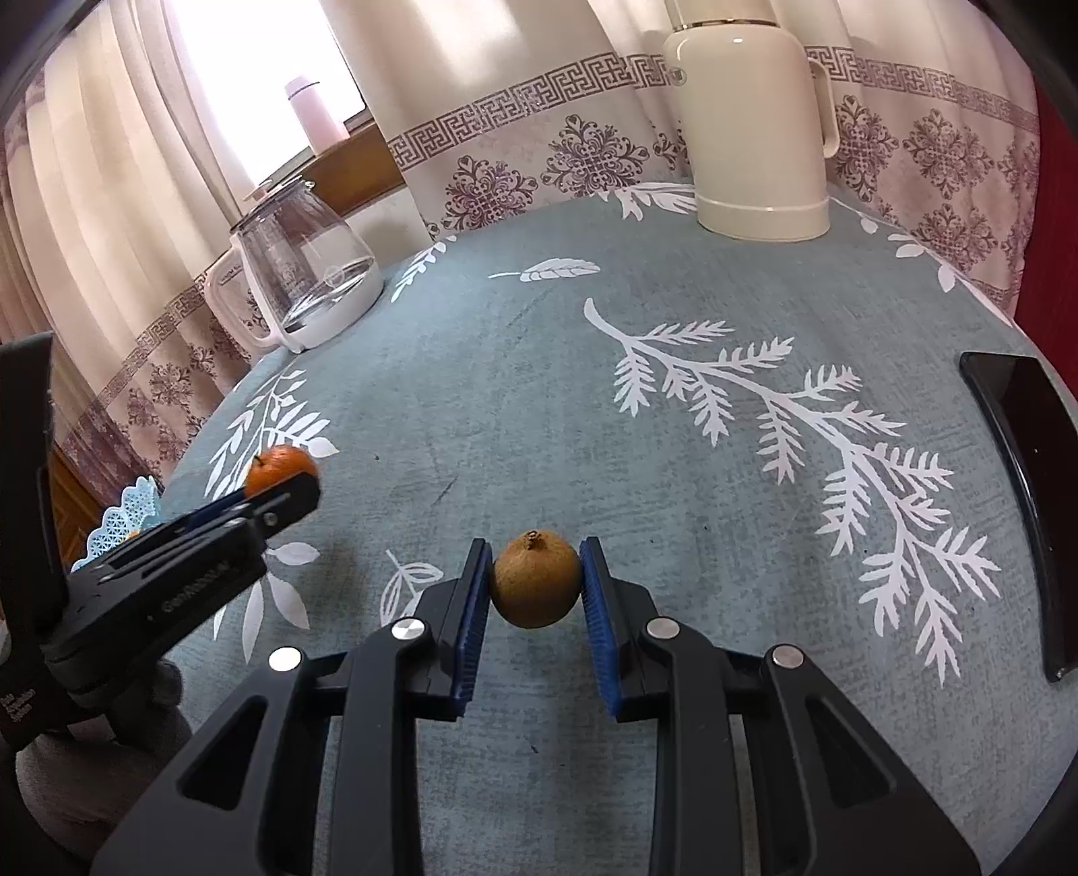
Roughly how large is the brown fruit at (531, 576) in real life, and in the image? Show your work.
Actual span ≈ 2.6 cm
Edge pixels: (502, 550), (569, 610)
Span in pixels = √((569 − 502)² + (610 − 550)²) = 90 px
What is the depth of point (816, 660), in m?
0.091
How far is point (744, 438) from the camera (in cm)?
15.4
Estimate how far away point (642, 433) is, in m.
0.176
